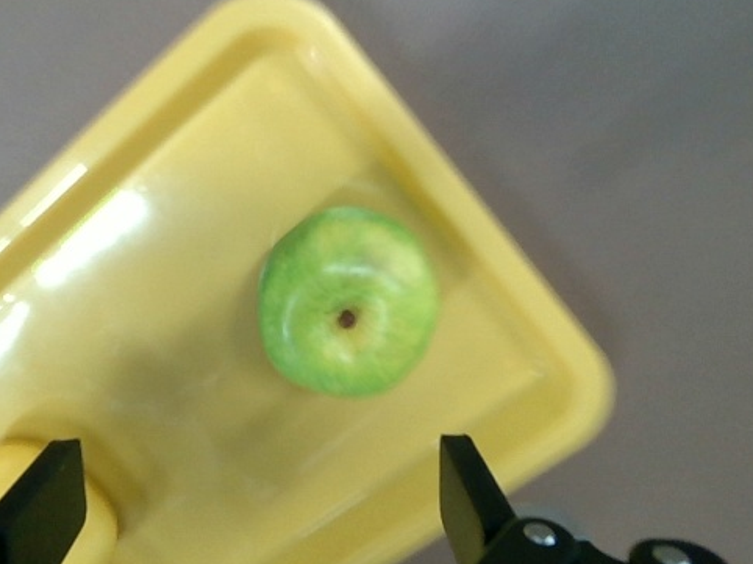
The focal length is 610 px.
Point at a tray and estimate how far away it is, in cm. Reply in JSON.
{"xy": [91, 319], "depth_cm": 32.2}
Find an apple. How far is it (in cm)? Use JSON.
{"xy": [349, 296], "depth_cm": 24.4}
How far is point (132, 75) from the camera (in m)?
0.291
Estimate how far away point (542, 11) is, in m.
0.273
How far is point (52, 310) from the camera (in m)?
0.321
